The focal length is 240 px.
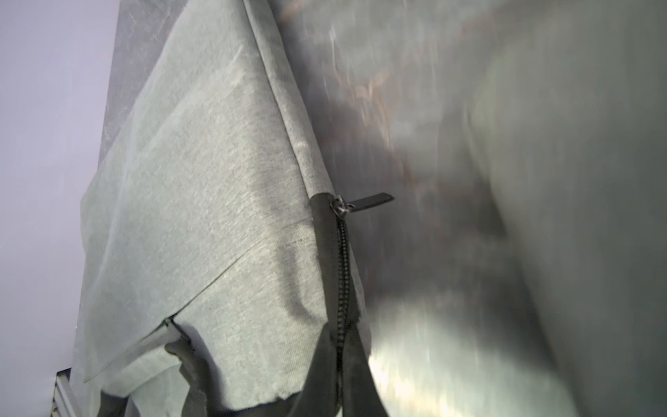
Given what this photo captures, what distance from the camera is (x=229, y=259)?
0.133 metres

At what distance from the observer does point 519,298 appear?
0.101 m

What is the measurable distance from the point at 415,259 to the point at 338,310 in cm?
5.1

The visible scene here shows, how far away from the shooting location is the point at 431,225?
0.396ft

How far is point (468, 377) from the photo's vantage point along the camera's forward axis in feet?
0.361

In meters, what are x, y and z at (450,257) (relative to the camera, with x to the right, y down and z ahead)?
(0.057, 0.022, 0.116)

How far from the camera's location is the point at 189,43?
0.172 m

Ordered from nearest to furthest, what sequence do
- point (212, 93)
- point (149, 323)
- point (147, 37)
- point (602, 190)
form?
point (602, 190)
point (212, 93)
point (149, 323)
point (147, 37)

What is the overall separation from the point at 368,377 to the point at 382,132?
0.109 m

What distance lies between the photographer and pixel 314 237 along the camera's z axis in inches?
4.62

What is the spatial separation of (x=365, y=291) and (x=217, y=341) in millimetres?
91

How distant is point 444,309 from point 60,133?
62.3cm

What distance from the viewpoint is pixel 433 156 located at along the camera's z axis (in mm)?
121

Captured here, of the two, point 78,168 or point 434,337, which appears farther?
point 78,168

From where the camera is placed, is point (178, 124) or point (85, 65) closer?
point (178, 124)

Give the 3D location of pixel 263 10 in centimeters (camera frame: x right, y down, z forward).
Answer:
(-4.7, -12.4, 15.9)

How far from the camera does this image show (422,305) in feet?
0.399

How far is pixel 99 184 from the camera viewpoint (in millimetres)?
274

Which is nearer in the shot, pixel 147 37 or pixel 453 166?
pixel 453 166

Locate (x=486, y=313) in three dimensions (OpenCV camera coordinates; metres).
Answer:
(0.068, 0.044, 0.107)

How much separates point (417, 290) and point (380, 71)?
0.377ft

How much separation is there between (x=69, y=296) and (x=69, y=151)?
0.255m

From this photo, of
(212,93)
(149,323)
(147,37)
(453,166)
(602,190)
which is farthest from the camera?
(147,37)
